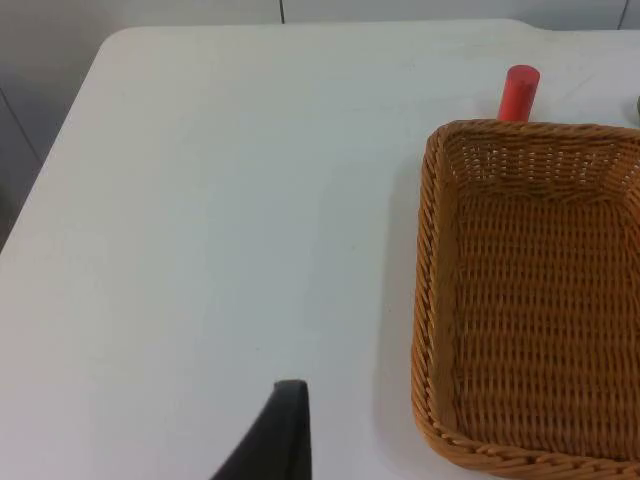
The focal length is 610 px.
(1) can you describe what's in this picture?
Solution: an empty brown woven basket sits on a white table with a red cylinder behind it, and a dark gripper part pokes in at the bottom.
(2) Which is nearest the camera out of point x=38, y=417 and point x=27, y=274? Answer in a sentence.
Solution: In this photo, of point x=38, y=417 and point x=27, y=274, the one closer to the camera is point x=38, y=417.
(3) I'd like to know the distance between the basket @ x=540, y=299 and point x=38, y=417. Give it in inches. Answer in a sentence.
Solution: The segment joining the basket @ x=540, y=299 and point x=38, y=417 has a length of 15 in.
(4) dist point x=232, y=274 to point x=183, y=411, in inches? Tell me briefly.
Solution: Between point x=232, y=274 and point x=183, y=411, the distance is 5 in.
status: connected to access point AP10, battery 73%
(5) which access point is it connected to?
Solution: AP10
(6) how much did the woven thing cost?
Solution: can't tell that from the photo
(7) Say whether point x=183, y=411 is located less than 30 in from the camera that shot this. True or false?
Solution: true
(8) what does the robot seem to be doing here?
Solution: it might be getting ready to put something in or take something out of a container, but no object is clearly being handled yet.
